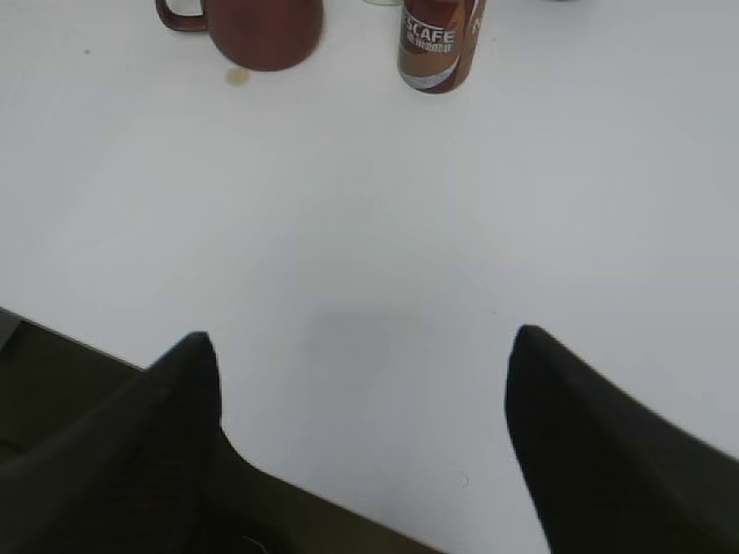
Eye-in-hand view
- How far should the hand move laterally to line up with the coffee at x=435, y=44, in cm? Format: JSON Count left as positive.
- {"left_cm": -5}
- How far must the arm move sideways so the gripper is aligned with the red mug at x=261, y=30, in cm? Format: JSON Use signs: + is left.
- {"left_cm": 7}
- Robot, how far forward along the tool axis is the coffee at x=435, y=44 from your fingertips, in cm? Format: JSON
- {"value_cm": 31}
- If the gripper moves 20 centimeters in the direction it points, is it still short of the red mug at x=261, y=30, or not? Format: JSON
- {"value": true}
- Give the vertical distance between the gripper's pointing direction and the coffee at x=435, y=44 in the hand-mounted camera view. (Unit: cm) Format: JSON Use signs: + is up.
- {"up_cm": 4}
